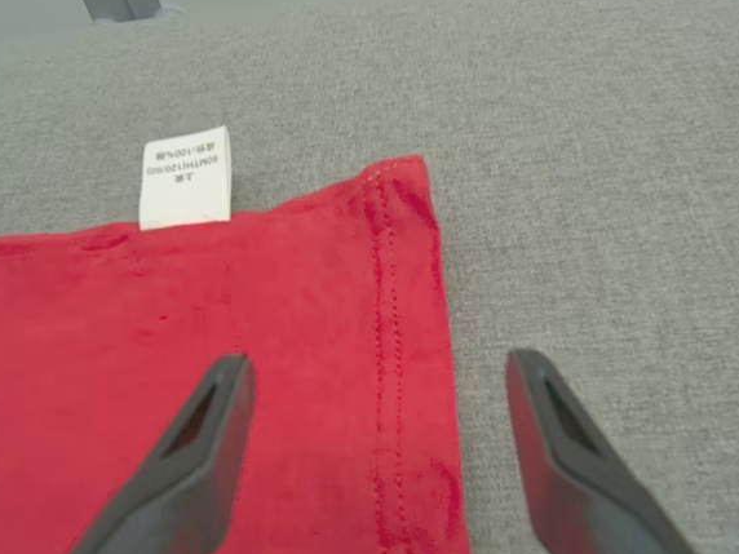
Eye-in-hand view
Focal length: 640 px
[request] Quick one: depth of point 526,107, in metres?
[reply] 0.219
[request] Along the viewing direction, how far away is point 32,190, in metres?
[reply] 0.219
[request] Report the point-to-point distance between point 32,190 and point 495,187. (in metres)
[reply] 0.155
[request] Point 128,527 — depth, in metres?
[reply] 0.070
